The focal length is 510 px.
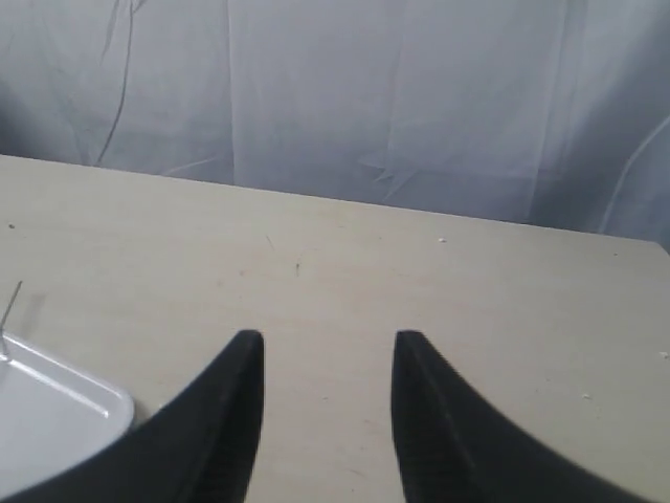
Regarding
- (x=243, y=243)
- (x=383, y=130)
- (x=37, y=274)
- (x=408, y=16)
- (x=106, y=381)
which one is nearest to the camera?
(x=106, y=381)

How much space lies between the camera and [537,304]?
0.528 meters

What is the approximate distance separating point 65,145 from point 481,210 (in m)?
0.709

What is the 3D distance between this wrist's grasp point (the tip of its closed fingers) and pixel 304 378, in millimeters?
293

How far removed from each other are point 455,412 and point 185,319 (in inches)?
15.74

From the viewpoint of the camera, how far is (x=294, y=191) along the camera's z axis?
85.4 cm

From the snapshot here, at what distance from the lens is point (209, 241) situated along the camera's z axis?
0.572 m

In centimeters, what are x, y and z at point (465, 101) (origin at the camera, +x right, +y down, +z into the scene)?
(19.2, -18.7, 75.5)

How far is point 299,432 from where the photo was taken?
35.6 centimetres

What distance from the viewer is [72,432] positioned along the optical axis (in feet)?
1.104

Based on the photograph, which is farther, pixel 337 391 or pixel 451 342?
pixel 451 342

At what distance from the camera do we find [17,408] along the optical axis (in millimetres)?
349

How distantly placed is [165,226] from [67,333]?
19.5 cm

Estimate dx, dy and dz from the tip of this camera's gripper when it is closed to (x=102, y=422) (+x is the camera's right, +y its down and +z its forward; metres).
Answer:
(-0.152, 0.095, 0.223)

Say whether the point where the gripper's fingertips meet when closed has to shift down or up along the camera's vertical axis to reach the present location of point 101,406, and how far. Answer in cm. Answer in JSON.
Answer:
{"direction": "down", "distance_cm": 8.8}

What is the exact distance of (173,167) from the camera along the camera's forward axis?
874mm

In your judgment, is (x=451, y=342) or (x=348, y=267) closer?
(x=451, y=342)

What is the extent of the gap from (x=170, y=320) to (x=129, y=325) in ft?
0.107

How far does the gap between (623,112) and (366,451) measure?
2.101ft

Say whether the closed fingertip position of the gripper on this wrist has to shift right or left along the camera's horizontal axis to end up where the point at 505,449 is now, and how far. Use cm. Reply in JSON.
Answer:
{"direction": "right", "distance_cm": 2.4}

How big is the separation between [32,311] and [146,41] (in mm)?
485

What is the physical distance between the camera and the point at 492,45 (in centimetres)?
71.6

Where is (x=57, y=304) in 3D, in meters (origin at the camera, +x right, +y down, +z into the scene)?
(-0.240, 0.065, 0.453)

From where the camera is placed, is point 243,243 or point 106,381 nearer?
point 106,381

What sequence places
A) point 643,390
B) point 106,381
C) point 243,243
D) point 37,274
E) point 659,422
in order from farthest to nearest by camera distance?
point 243,243 > point 37,274 > point 643,390 > point 659,422 > point 106,381

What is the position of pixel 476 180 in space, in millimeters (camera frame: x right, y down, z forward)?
(225, -77, 810)

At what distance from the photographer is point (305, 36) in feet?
2.404
